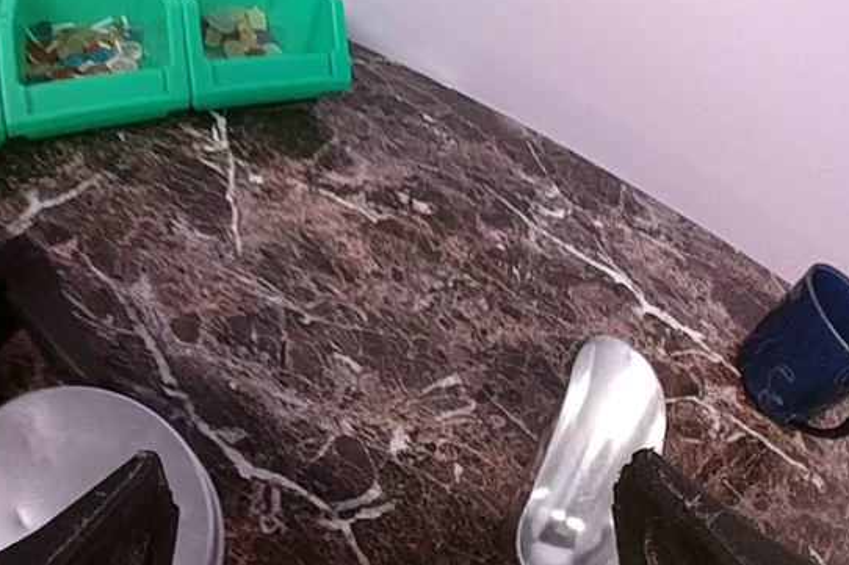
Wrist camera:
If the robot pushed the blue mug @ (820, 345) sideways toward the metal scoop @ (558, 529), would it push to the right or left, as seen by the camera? left
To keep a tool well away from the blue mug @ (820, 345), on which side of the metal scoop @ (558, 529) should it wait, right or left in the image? left
